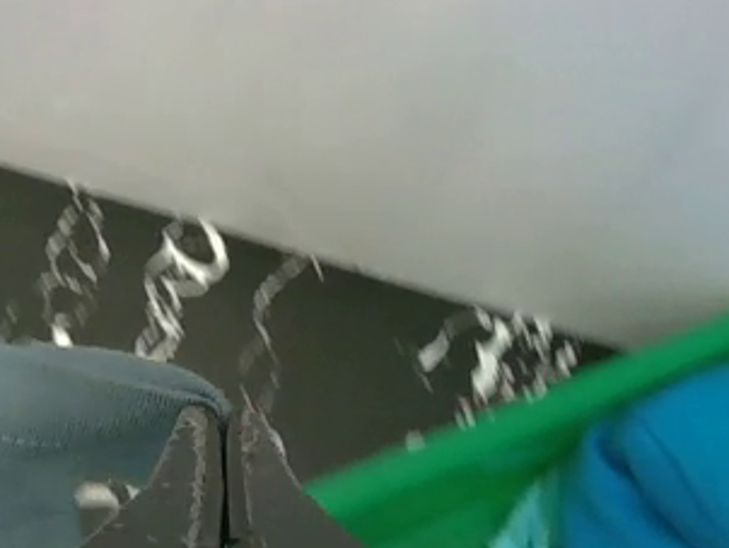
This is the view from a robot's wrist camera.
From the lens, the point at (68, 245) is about 14.4 in away.
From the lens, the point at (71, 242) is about 14.5 in away.
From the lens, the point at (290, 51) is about 12.6 in away.
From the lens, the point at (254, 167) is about 14.4 in away.
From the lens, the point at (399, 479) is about 11.2 in away.
